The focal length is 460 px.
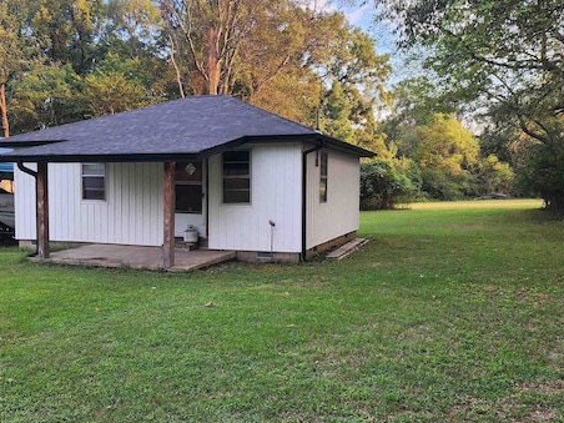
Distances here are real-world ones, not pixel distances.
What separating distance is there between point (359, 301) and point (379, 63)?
3099 cm

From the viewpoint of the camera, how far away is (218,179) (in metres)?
8.42

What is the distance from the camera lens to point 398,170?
97.3ft

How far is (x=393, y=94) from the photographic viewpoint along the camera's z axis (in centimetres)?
3557

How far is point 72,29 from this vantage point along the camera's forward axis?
30171 mm

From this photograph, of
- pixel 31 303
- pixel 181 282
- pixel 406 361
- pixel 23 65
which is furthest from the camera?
pixel 23 65

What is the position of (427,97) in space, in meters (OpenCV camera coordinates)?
(5.52, -4.33, 17.88)

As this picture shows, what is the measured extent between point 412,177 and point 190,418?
3016 cm

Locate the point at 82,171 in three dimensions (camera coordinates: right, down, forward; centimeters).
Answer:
(-404, -81, 911)

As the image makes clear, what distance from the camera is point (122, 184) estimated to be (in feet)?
29.2

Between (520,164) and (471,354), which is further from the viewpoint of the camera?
(520,164)

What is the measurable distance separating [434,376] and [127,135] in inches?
266

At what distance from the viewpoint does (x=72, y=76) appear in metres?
26.0

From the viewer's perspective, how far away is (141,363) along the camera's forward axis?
11.0 ft

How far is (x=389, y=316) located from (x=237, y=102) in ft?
21.3

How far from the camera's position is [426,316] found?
4760mm

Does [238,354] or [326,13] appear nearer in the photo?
[238,354]

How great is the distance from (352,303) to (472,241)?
700cm

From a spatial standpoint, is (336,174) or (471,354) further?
(336,174)

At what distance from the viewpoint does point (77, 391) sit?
2897 mm

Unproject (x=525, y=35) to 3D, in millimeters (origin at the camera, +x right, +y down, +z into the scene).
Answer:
(3418, -2474, 6667)

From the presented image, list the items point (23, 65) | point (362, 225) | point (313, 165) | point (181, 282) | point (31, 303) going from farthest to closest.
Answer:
1. point (23, 65)
2. point (362, 225)
3. point (313, 165)
4. point (181, 282)
5. point (31, 303)

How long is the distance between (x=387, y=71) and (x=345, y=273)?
2955cm
